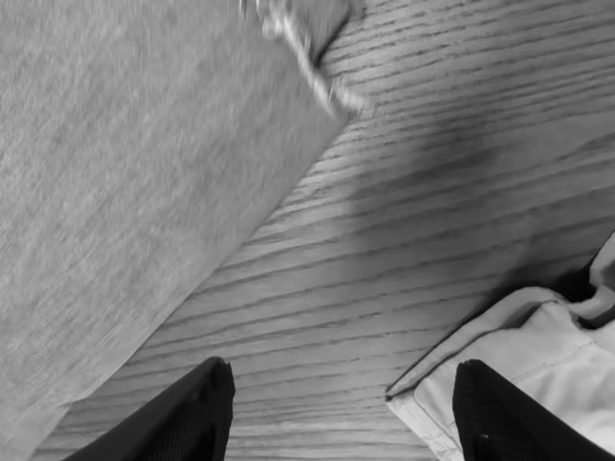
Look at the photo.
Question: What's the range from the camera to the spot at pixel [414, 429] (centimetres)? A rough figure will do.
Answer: roughly 20 cm

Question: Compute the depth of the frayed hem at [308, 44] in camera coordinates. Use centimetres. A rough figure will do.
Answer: roughly 16 cm

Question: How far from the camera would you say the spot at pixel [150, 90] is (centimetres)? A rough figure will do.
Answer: roughly 18 cm

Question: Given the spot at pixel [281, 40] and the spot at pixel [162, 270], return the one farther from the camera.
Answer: the spot at pixel [162, 270]

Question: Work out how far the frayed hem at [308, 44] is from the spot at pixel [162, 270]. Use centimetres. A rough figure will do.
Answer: roughly 13 cm

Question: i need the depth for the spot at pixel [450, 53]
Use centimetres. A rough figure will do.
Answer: roughly 15 cm

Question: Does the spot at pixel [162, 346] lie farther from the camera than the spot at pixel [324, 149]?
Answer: yes

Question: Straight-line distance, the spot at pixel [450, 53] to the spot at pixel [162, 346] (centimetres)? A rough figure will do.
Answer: roughly 19 cm

